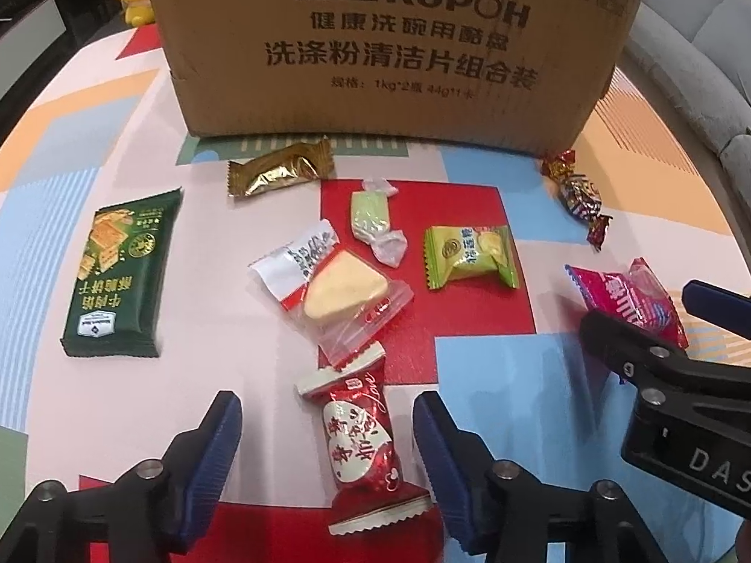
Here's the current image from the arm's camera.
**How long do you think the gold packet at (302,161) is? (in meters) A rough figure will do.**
0.05

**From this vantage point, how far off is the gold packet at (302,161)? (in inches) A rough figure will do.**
7

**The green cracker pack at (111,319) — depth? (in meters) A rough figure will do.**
0.14

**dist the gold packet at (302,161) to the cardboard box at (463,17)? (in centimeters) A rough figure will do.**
10

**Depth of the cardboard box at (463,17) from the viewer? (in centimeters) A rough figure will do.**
12

